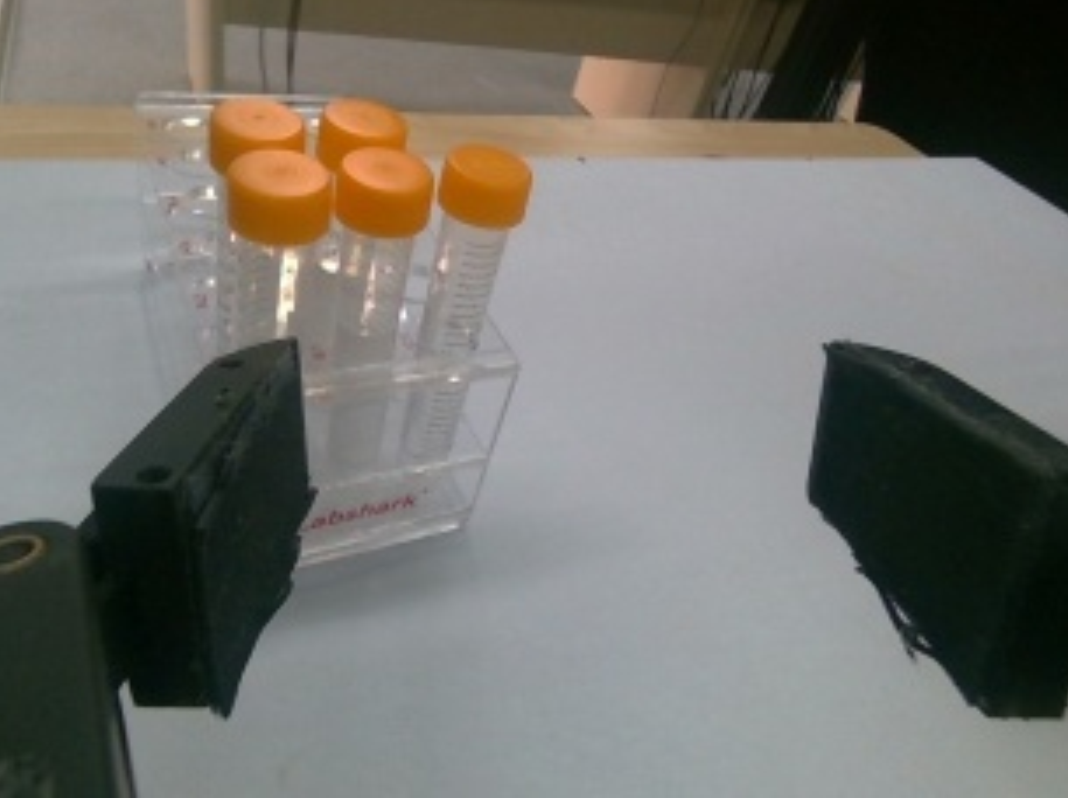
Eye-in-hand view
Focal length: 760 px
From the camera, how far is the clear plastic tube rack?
~22.3 cm.
